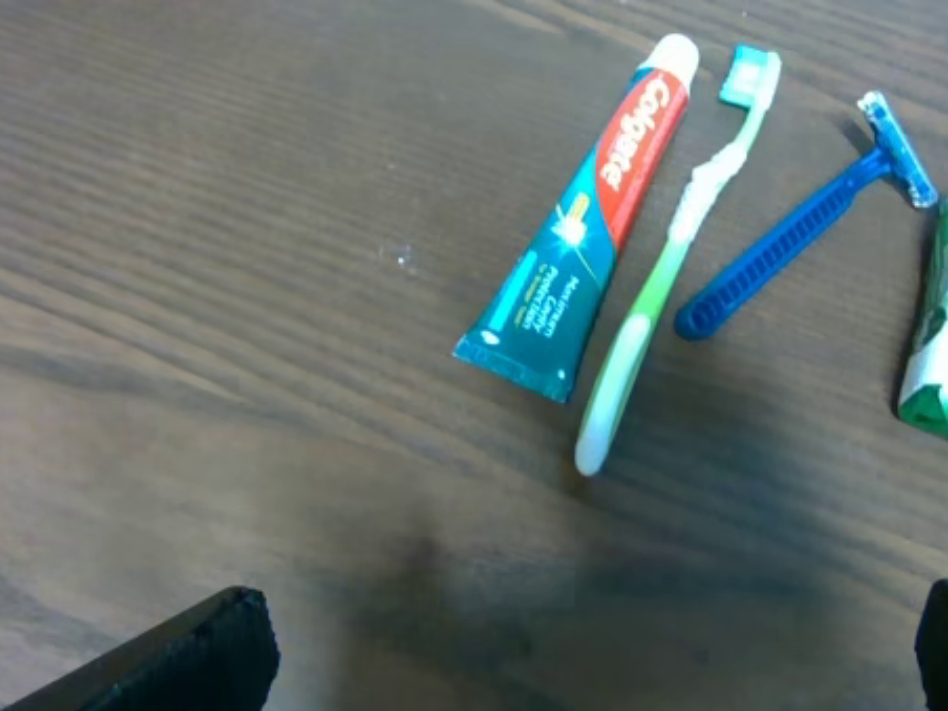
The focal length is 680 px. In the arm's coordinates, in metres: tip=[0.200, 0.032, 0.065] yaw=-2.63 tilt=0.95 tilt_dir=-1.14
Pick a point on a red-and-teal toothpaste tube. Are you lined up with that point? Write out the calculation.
Red-and-teal toothpaste tube: at (525, 342)
Going straight down, the gripper lands at: (539, 668)
Error right in the picture ≈ -0.006 m
Error up in the picture ≈ 0.085 m
Picture right, in the arm's axes = (cos(yaw), sin(yaw)) = (cos(-2.63), sin(-2.63)) = (-0.872, -0.490)
Picture up, in the arm's axes = (-sin(yaw), cos(yaw)) = (0.490, -0.872)
Move = error right × picture right + error up × picture up = -0.006 × (-0.872, -0.490) + 0.085 × (0.490, -0.872) = (0.047, -0.071) m
Goal = tip + move = (0.200, 0.032) + (0.047, -0.071) = (0.247, -0.039) m
Length of the move = √(0.047² + (-0.071)²) = 0.085 m
Lined up (within 0.02 m)? 0.085 ≥ 0.02, so no
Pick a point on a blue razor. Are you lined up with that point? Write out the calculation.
Blue razor: at (894, 160)
Going straight down, the gripper lands at: (539, 668)
Error right in the picture ≈ 0.119 m
Error up in the picture ≈ 0.165 m
Picture right, in the arm's axes = (cos(yaw), sin(yaw)) = (cos(-2.63), sin(-2.63)) = (-0.872, -0.490)
Picture up, in the arm's axes = (-sin(yaw), cos(yaw)) = (0.490, -0.872)
Move = error right × picture right + error up × picture up = 0.119 × (-0.872, -0.490) + 0.165 × (0.490, -0.872) = (-0.023, -0.202) m
Goal = tip + move = (0.200, 0.032) + (-0.023, -0.202) = (0.177, -0.170) m
Length of the move = √((-0.023)² + (-0.202)²) = 0.203 m
Lined up (within 0.02 m)? 0.203 ≥ 0.02, so no
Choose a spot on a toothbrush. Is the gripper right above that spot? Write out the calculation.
Toothbrush: at (753, 74)
Going straight down, the gripper lands at: (539, 668)
Error right in the picture ≈ 0.074 m
Error up in the picture ≈ 0.208 m
Picture right, in the arm's axes = (cos(yaw), sin(yaw)) = (cos(-2.63), sin(-2.63)) = (-0.872, -0.490)
Picture up, in the arm's axes = (-sin(yaw), cos(yaw)) = (0.490, -0.872)
Move = error right × picture right + error up × picture up = 0.074 × (-0.872, -0.490) + 0.208 × (0.490, -0.872) = (0.037, -0.218) m
Goal = tip + move = (0.200, 0.032) + (0.037, -0.218) = (0.237, -0.186) m
Length of the move = √(0.037² + (-0.218)²) = 0.221 m
Lined up (within 0.02 m)? 0.221 ≥ 0.02, so no
